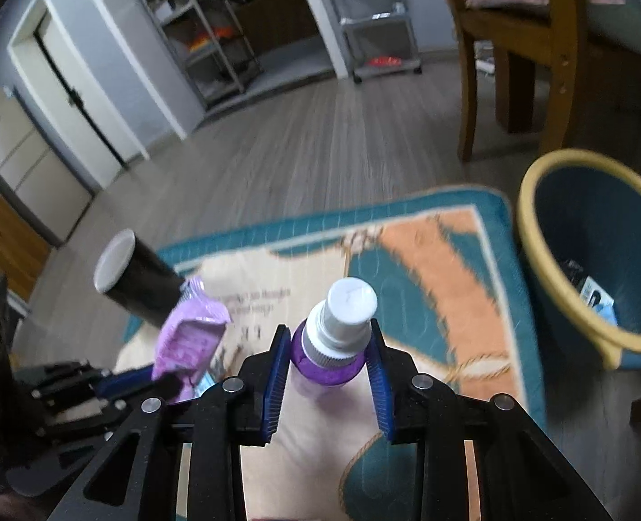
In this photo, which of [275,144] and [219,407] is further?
[275,144]

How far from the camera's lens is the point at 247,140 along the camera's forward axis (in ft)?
3.778

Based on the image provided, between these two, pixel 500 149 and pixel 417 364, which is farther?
pixel 500 149

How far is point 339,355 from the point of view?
0.301 ft

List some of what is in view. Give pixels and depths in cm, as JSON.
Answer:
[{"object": "wrapper", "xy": [188, 339], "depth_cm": 16.3}, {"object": "purple spray bottle", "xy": [346, 312], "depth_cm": 8.0}]

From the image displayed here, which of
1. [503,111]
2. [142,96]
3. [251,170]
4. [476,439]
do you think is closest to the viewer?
[476,439]

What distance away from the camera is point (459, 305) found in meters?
0.217

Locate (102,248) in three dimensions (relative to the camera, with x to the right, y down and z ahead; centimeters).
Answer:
(-118.6, -6.5, 117.1)

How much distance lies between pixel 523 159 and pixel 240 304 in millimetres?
769

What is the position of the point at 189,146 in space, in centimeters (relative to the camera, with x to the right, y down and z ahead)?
(-79.6, -68.7, 145.6)

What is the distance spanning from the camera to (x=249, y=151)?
1.067m

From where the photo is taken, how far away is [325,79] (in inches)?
53.15

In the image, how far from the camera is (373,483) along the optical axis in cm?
15.9

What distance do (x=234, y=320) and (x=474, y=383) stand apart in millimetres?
248

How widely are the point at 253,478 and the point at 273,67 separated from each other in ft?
9.098

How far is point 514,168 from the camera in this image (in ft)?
1.869

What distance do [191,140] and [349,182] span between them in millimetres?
1339

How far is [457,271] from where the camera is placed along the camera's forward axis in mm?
234
